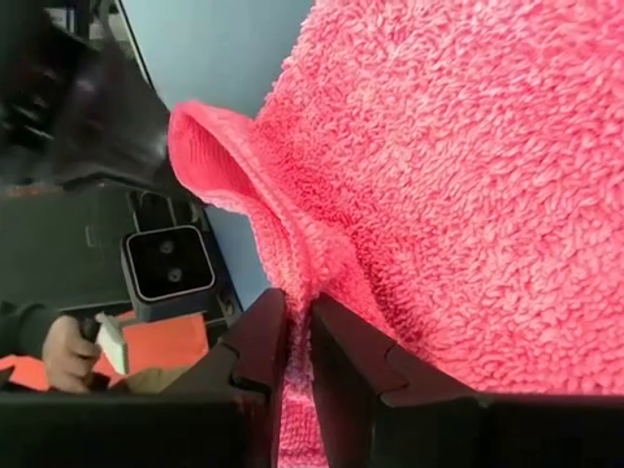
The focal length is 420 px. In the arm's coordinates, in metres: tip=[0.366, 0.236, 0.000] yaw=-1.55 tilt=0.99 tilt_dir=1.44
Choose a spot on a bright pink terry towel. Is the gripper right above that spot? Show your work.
Bright pink terry towel: pixel (441, 170)
Going straight down, the gripper lands at: (296, 305)
Error right in the picture: about 0.012 m
Error up in the picture: about 0.034 m
Picture right, in the arm's axes = (cos(yaw), sin(yaw)) = (cos(-1.55), sin(-1.55)) = (0.021, -1.000)
Picture up, in the arm's axes = (-sin(yaw), cos(yaw)) = (1.000, 0.021)
Move = error right * picture right + error up * picture up = 0.012 * (0.021, -1.000) + 0.034 * (1.000, 0.021) = (0.034, -0.011) m
Target = tip + move = (0.366, 0.236) + (0.034, -0.011) = (0.400, 0.225) m
Length of the move = sqrt(0.034^2 + (-0.011)^2) = 0.036 m
Lined up (within 0.02 m)? 0.036 >= 0.02, so no
